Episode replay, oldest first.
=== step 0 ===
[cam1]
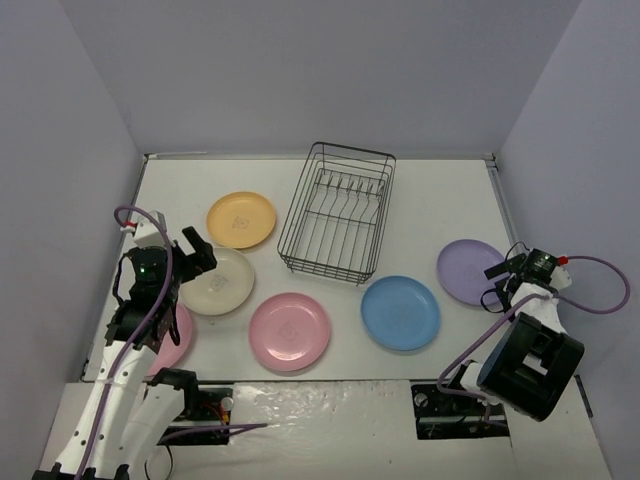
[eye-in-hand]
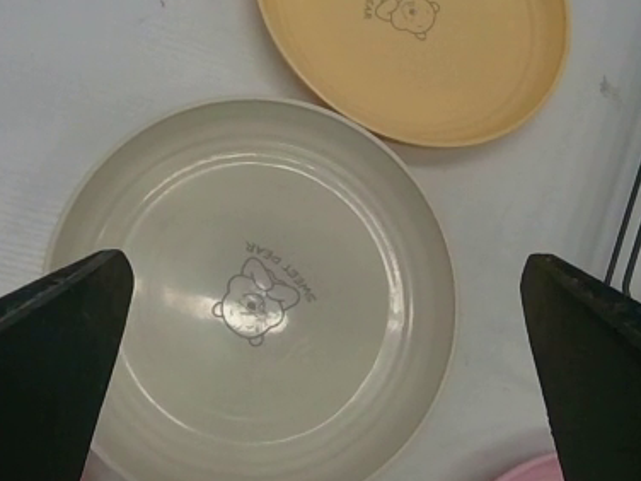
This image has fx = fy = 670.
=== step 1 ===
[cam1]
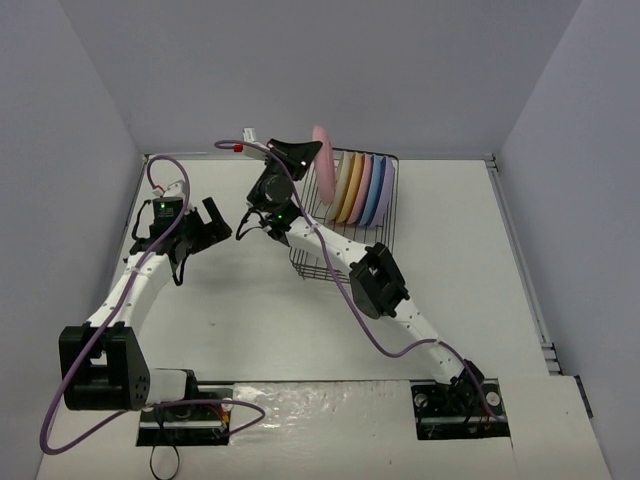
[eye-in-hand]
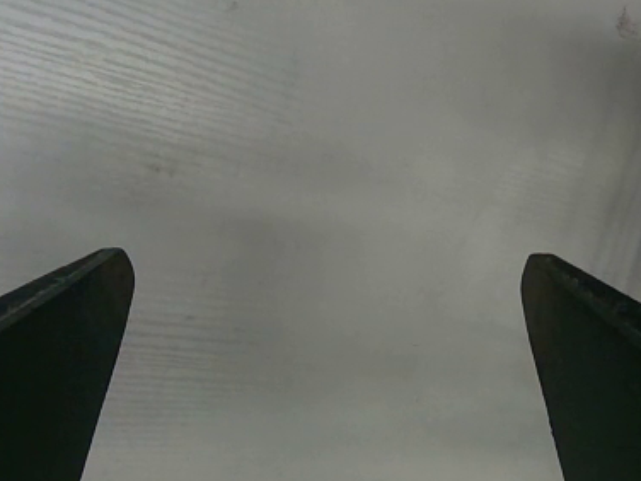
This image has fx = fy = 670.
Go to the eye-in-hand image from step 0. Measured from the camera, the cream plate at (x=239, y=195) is 14 inches away.
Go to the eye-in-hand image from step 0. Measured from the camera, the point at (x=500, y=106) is 15 inches away.
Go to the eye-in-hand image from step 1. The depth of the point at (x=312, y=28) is 10 inches.
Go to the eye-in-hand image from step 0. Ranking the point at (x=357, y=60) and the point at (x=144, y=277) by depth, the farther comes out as the point at (x=357, y=60).
